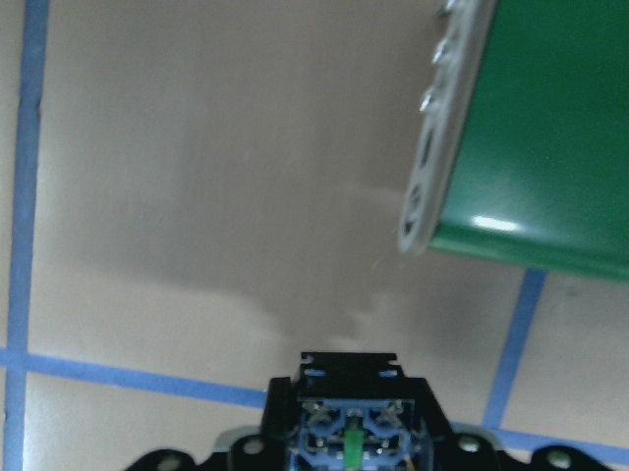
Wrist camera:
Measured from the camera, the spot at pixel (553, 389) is 229 mm away.
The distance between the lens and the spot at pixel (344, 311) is 220 mm.
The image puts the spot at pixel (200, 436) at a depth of 233 mm.
